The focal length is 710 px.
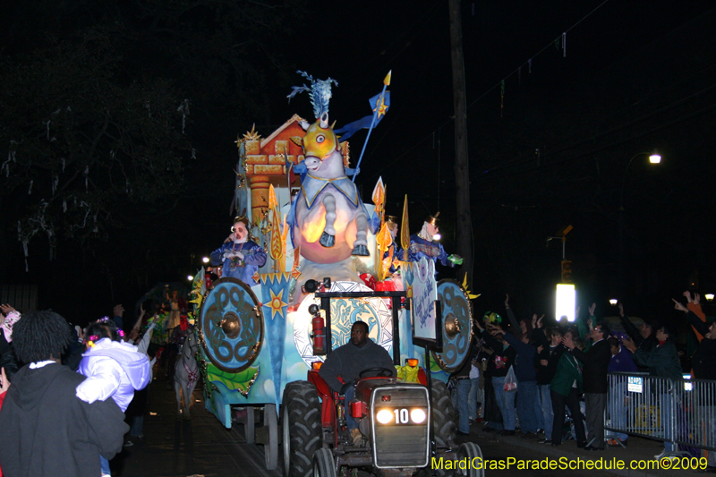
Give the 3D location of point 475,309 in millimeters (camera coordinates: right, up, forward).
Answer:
(6770, -4067, 40625)

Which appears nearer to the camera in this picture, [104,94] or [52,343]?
[52,343]

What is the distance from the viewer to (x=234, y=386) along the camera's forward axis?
9.55 m

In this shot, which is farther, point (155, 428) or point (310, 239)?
point (155, 428)

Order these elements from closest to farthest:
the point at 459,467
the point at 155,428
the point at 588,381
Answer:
the point at 459,467 → the point at 588,381 → the point at 155,428

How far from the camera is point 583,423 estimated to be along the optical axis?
1150 cm

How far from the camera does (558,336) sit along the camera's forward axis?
1162cm

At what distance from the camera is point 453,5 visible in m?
15.9

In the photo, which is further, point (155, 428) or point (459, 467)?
point (155, 428)

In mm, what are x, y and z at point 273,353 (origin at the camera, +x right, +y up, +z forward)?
(-1111, -1504, 9273)

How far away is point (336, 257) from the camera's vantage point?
9.95m

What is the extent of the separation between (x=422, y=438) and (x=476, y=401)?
28.1 feet

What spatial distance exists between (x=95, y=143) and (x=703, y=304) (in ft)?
95.4

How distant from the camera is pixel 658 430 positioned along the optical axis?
34.0 feet

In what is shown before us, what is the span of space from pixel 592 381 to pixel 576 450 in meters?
1.07

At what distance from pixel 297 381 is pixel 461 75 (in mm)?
9834

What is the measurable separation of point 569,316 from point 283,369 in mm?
12511

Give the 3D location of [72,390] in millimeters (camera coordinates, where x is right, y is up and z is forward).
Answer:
(-1589, -845, 3924)

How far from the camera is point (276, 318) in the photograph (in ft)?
30.7

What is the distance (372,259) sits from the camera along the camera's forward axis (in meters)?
10.1

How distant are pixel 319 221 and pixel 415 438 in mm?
4102

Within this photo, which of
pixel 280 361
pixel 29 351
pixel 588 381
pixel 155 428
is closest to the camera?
pixel 29 351

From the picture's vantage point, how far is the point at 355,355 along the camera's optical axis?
25.0 ft
